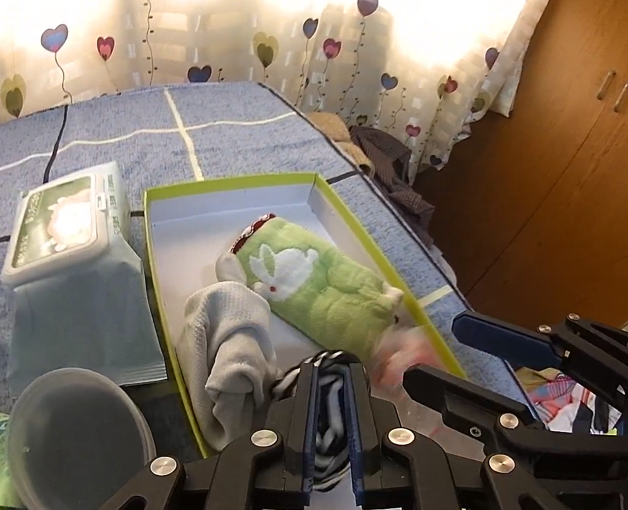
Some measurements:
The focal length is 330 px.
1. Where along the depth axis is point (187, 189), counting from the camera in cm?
23.9
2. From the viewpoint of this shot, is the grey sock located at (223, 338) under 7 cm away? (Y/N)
N.
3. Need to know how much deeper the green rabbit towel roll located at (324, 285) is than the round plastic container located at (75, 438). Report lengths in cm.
11.9
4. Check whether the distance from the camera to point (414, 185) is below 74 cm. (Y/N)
N.
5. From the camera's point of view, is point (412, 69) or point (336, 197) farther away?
point (412, 69)
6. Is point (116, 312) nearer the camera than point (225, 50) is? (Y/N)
Y.
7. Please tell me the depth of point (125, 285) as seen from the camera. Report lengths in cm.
13.7
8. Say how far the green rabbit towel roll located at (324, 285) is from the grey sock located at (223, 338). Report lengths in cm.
8.1
